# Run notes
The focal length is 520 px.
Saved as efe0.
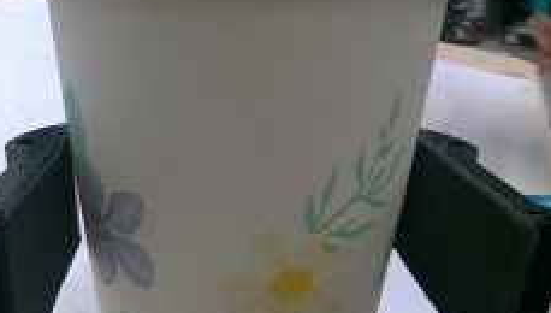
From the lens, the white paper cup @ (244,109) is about 7.0 centimeters away.
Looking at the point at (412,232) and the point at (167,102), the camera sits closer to the point at (167,102).
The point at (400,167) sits 8.8 centimeters from the camera.
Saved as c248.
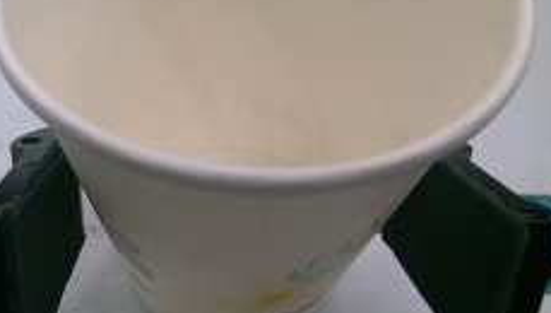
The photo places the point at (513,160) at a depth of 17.0 centimeters.
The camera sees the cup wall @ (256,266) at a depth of 6.2 centimeters.
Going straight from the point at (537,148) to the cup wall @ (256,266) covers 14.1 centimeters.
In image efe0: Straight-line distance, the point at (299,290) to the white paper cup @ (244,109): 3.2 centimeters.
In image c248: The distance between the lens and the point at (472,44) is 6.7 centimeters.
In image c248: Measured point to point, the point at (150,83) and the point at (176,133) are 1.8 centimeters apart.
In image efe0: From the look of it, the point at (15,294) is 6.9 centimeters from the camera.
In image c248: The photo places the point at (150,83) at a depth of 9.6 centimeters.
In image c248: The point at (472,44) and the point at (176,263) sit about 4.5 centimeters from each other.
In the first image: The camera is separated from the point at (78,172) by 8.7 centimeters.
